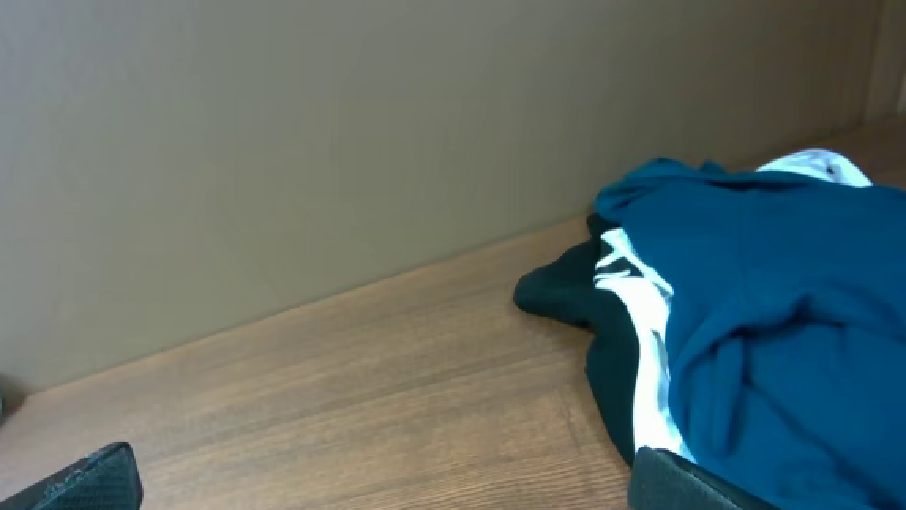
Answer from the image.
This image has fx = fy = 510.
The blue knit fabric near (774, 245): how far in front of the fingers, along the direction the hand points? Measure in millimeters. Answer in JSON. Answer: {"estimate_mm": 272}
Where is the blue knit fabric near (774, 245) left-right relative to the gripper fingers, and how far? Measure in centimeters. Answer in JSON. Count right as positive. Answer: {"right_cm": 26.9}
